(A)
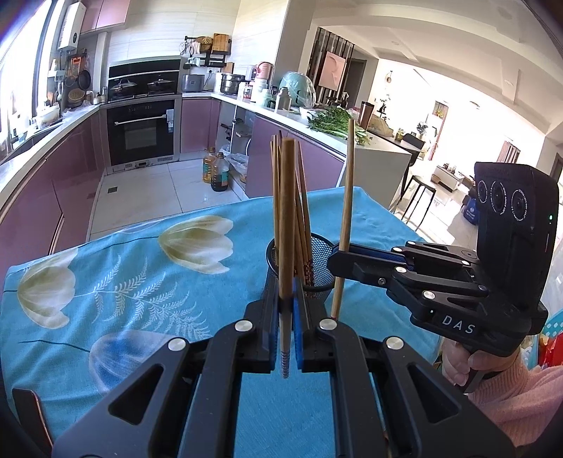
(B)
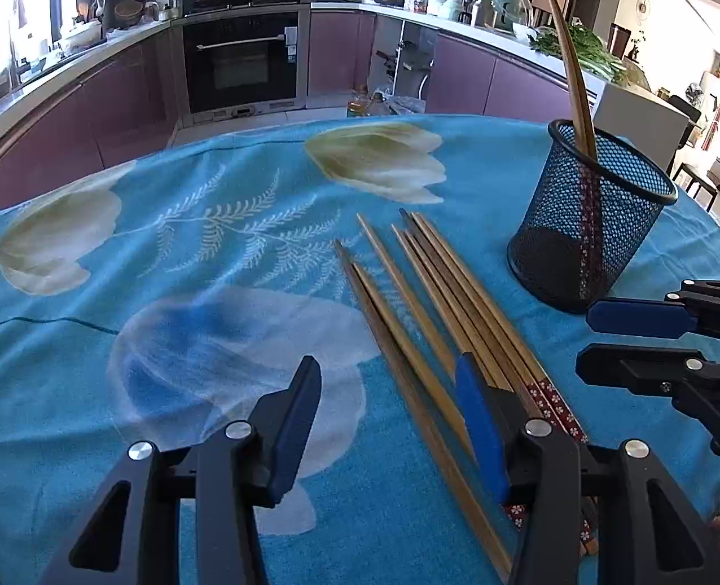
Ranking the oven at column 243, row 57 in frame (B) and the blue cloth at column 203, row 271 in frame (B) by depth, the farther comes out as the oven.
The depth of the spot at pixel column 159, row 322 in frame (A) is 0.2 m.
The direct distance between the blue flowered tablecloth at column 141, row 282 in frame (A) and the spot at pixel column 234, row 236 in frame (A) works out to 0.2 m.
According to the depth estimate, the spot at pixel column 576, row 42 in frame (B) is 0.6 m from the camera.
